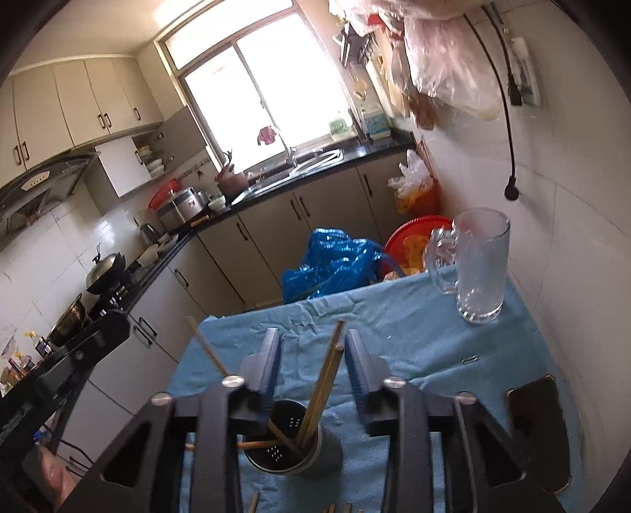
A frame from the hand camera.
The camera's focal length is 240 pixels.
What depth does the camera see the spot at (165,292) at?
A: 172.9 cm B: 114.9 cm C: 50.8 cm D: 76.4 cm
B
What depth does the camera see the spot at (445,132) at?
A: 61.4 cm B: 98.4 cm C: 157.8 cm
A
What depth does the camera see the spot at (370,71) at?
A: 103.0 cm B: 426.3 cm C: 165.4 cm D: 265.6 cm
A
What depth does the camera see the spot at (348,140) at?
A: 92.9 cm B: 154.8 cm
B
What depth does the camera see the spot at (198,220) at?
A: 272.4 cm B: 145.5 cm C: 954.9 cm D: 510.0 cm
B
